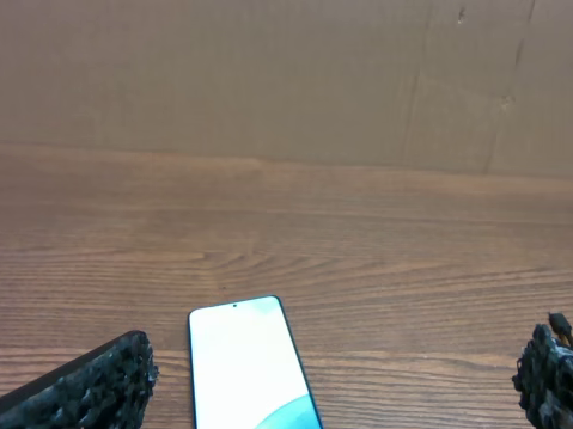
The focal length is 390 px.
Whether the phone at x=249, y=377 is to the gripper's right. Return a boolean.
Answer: false
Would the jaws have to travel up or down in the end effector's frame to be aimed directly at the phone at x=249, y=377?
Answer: down
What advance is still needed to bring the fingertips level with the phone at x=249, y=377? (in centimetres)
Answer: 11.9 centimetres
